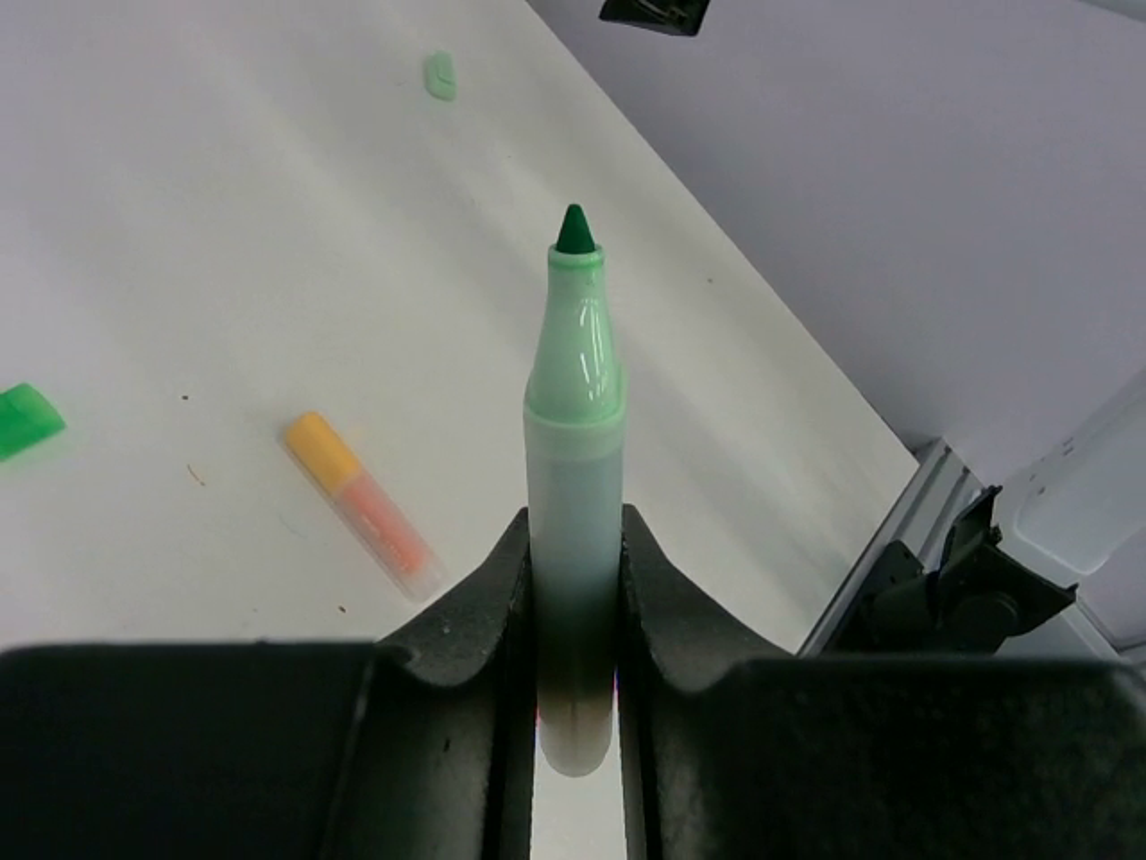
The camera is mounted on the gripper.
[request] Which direction, left or right in the image, do you nudge the orange pen located at x=312, y=439 to move it farther from the bright green cap located at x=29, y=420?
A) right B) left
[reply] A
[request] If the arm reached for the image centre instead of the orange pen located at x=312, y=439, which way would it need to shift to reach the orange pen located at x=312, y=439, left or right?
A) left B) right
[reply] A
[request] If a tracker's offset is estimated x minus true x (rightward positive), and it put the estimate on the bright green cap located at x=29, y=420 when the truth was the pale mint green pen located at x=575, y=393, is the offset negative or positive?
A) positive B) negative
[reply] B
[request] Making a collage where they overlap and the real depth order is kept, which of the orange pen located at x=312, y=439 or the pale mint green pen located at x=575, y=393 goes in front?
A) the orange pen B) the pale mint green pen
[reply] B
